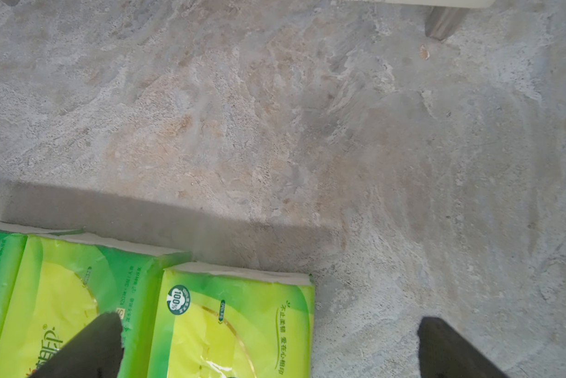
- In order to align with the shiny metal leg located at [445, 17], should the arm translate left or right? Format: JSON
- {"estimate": "right"}
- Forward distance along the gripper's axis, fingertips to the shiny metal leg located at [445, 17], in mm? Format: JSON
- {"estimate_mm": 204}
